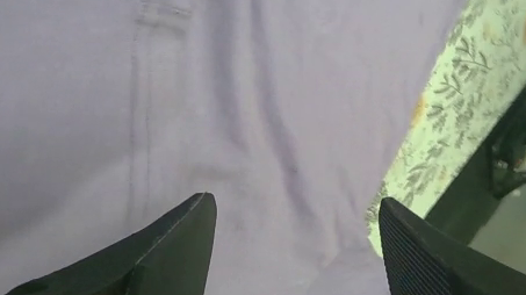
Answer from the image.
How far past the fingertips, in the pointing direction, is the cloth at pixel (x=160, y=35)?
~2.7 in.
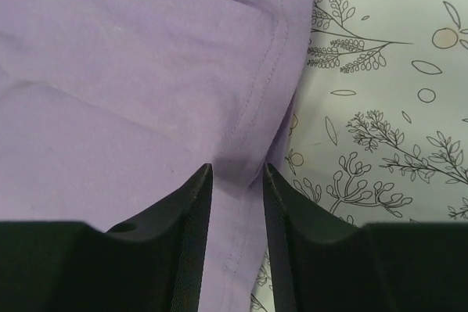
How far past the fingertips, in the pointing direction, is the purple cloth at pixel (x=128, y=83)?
~2.7 in.
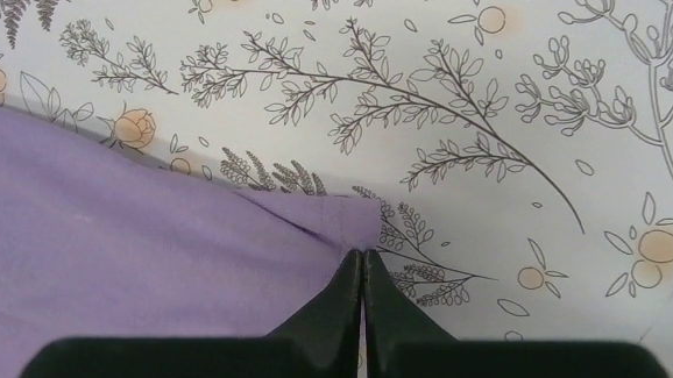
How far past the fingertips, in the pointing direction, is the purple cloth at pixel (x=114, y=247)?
~0.9 in.
